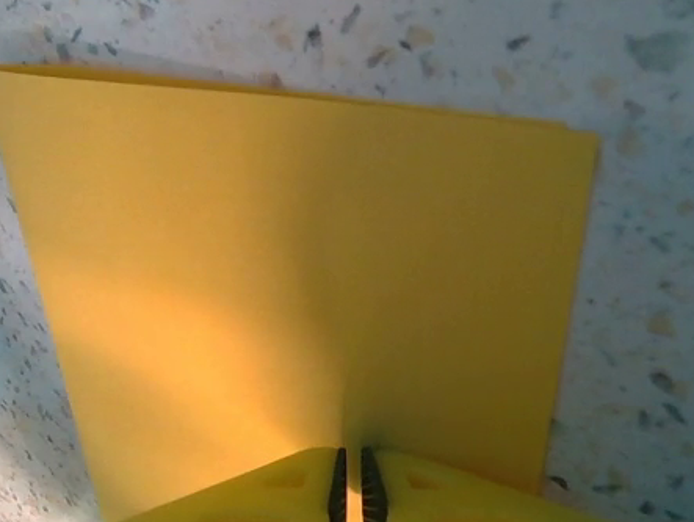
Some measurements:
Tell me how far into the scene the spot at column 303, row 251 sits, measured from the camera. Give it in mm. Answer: 80 millimetres.
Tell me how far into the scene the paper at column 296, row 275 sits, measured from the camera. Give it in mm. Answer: 83 millimetres.
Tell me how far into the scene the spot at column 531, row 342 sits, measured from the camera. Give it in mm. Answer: 69 millimetres.
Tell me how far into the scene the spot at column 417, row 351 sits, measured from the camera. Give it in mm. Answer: 78 millimetres.
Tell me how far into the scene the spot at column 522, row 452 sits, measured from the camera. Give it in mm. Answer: 76 millimetres.
